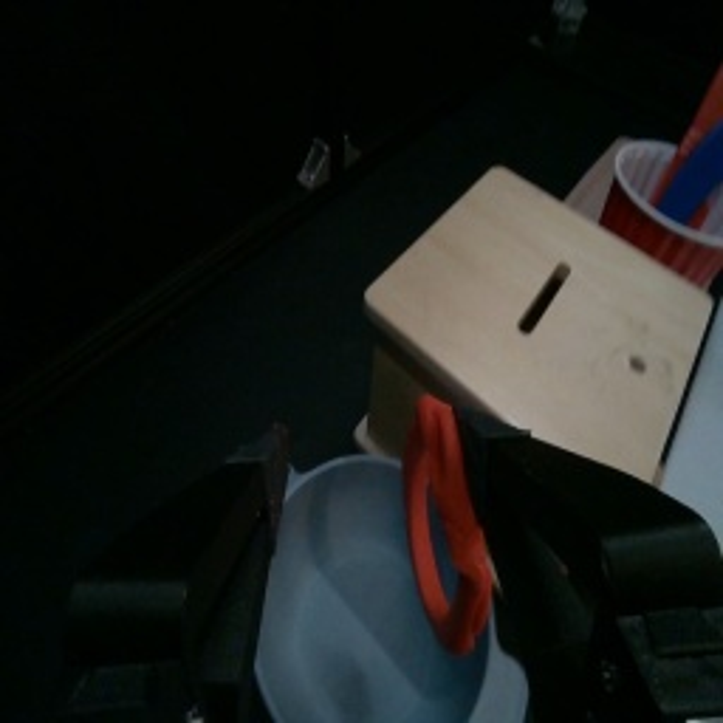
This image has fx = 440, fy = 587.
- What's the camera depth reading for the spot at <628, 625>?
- The scene depth at the spot at <628, 625> is 0.071 meters.
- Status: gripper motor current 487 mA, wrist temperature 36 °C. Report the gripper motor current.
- 487 mA
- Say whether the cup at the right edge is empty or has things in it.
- The cup has things in it, including a blue item and an orange-red one.
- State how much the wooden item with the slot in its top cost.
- The photo can't show what the wooden item cost.
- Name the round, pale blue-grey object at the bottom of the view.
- It looks like a bowl.
